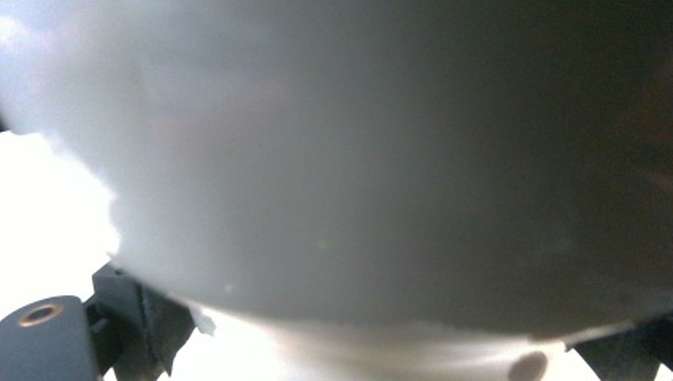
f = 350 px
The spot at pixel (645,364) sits 7 centimetres from the camera.
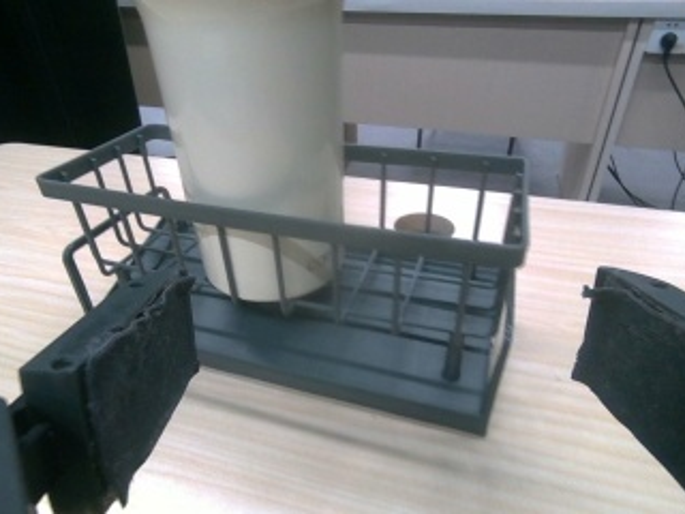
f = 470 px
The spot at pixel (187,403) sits 24 centimetres from the camera.
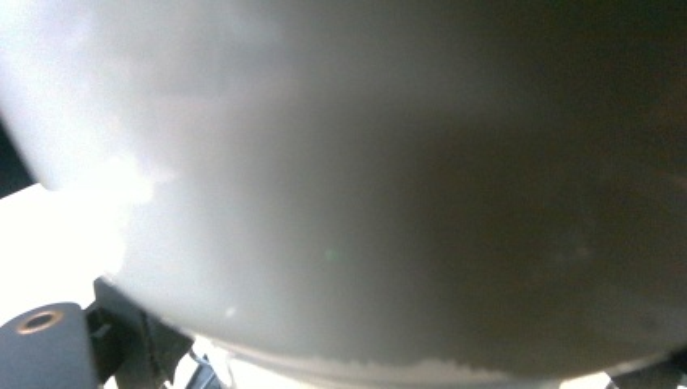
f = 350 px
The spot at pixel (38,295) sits 28 centimetres from the camera.
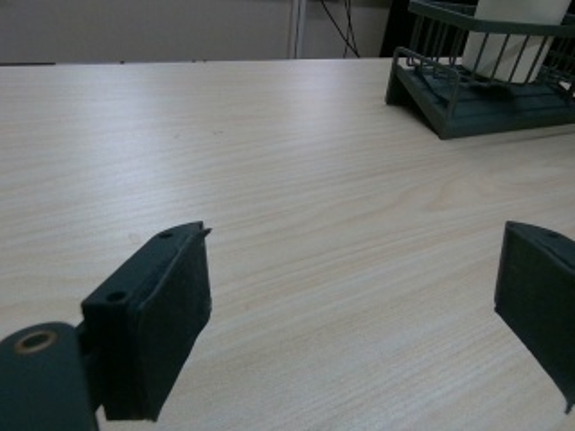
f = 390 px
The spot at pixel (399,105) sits 46 centimetres from the camera.
